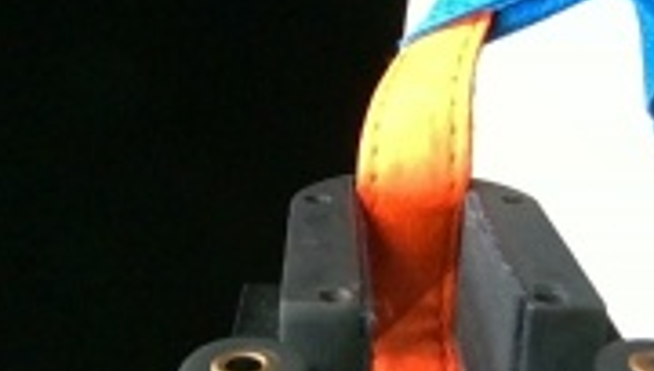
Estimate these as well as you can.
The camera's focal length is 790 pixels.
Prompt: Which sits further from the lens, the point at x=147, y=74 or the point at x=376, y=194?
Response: the point at x=147, y=74

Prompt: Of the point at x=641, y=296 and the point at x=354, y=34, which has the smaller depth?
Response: the point at x=641, y=296

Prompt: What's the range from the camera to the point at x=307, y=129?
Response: about 142 centimetres

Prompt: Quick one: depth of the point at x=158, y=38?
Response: about 130 centimetres

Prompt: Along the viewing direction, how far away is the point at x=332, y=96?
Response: about 146 centimetres

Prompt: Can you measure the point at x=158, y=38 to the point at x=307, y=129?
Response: about 31 centimetres

